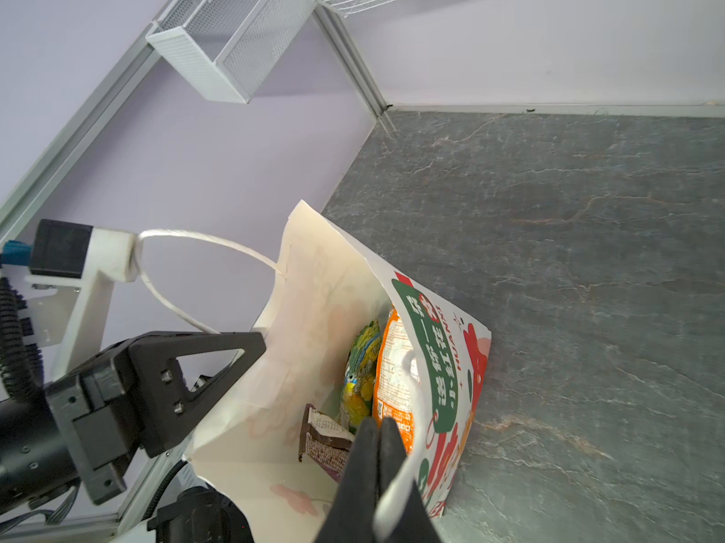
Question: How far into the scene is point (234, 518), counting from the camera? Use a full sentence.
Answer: Point (234, 518) sits 388 mm from the camera.

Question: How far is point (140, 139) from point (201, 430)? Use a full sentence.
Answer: The real-world distance between point (140, 139) and point (201, 430) is approximately 460 mm.

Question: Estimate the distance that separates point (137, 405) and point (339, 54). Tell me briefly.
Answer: Straight-line distance, point (137, 405) to point (339, 54): 705 mm.

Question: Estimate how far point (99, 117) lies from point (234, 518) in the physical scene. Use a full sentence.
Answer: The straight-line distance between point (234, 518) and point (99, 117) is 527 mm.

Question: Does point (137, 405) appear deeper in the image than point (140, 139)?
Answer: no

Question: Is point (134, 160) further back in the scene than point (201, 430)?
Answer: yes

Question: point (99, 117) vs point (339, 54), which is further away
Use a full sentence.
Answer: Between point (99, 117) and point (339, 54), the one lying at greater depth is point (339, 54).

